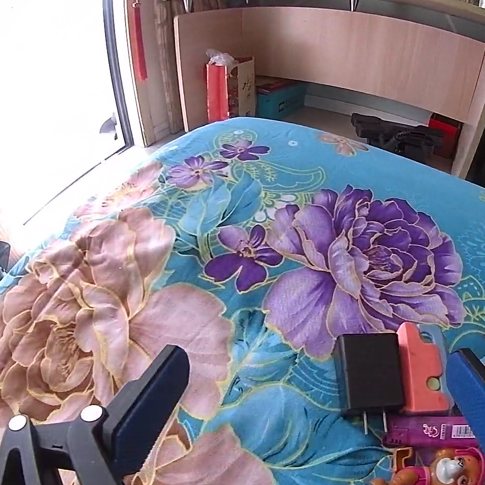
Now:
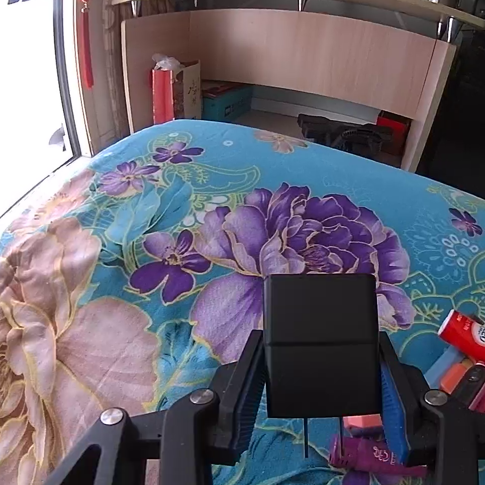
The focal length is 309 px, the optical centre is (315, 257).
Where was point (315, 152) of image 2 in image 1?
[376, 156]
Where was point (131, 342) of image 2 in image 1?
[206, 326]
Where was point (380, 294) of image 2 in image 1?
[435, 294]
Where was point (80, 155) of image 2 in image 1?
[132, 144]
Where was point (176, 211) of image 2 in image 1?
[247, 207]
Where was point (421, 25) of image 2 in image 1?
[472, 29]
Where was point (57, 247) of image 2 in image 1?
[129, 234]
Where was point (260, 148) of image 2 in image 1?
[324, 149]
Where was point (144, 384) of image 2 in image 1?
[219, 364]
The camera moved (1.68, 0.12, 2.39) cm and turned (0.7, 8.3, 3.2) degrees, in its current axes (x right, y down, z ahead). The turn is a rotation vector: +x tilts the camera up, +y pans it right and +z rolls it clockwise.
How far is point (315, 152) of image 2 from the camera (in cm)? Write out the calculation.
In image 1: (376, 156)
Lens distortion: too large to triangulate
Estimated depth ≈ 39.7 cm
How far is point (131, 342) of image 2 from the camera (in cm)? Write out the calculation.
In image 1: (206, 326)
Lens distortion: too large to triangulate
Estimated depth ≈ 17.9 cm
